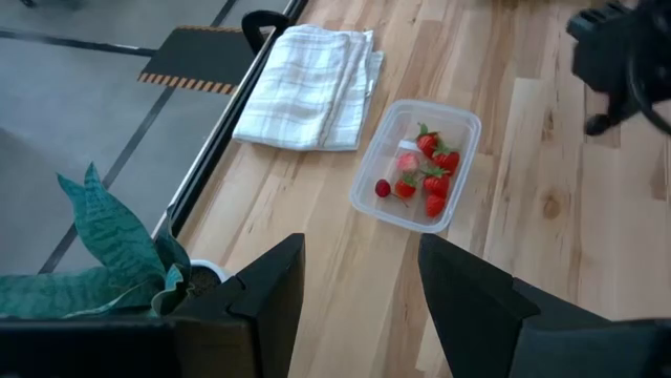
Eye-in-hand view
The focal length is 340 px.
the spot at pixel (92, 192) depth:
28.8 centimetres
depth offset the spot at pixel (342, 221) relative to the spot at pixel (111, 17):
-210.0 centimetres
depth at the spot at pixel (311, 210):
47.2 centimetres
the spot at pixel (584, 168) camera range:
42.0 centimetres
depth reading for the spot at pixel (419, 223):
43.0 centimetres
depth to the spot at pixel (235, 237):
47.7 centimetres
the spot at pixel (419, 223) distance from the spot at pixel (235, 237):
25.3 centimetres
